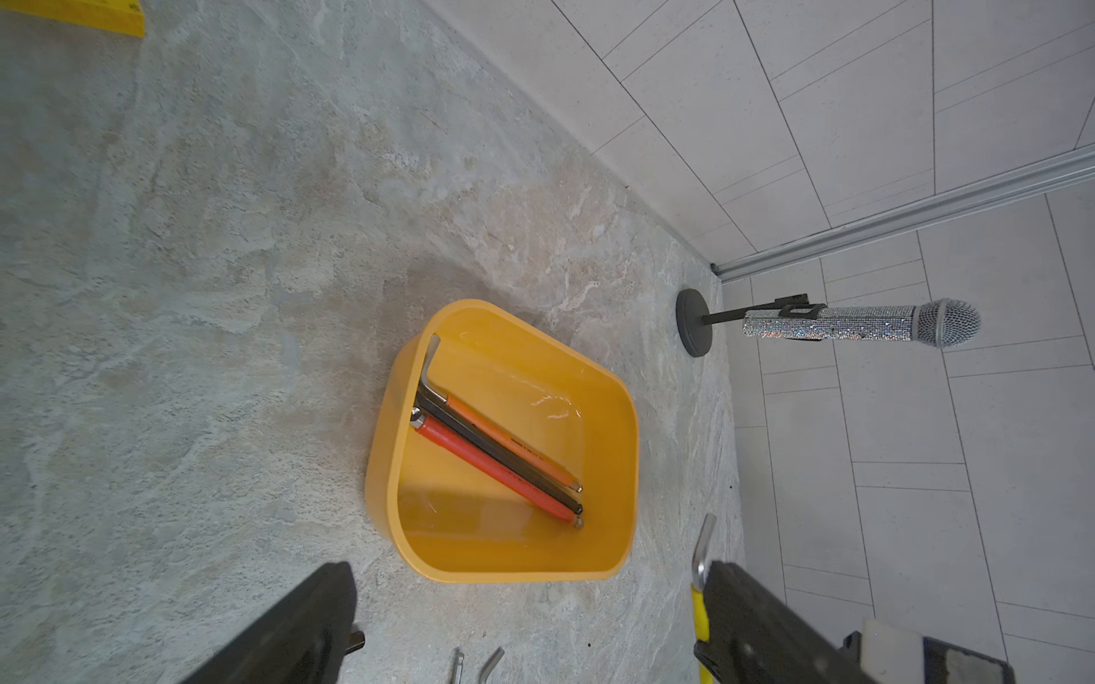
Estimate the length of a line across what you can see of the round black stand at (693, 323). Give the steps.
Actual span ~ 10.8 cm
Edge pixels: (688, 289), (699, 356)
Span in pixels = sqrt((699 - 688)**2 + (356 - 289)**2) = 68 px
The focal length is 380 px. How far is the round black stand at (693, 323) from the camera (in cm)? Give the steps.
Distance = focal length * actual span / span in pixels = 380 * 10.8 / 68 = 60.4 cm
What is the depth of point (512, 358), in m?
0.33
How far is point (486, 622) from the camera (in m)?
0.30
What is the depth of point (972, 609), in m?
0.53
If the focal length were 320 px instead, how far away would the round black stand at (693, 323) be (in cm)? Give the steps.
Distance = focal length * actual span / span in pixels = 320 * 10.8 / 68 = 50.8 cm
